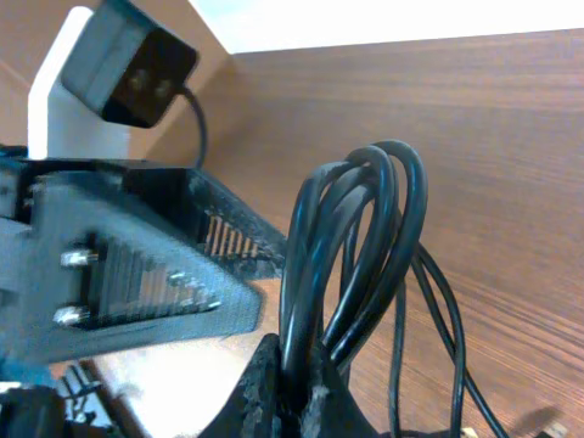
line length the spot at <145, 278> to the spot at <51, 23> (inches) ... 36
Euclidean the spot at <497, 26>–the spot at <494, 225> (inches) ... 13
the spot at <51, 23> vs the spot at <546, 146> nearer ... spot at <546, 146>
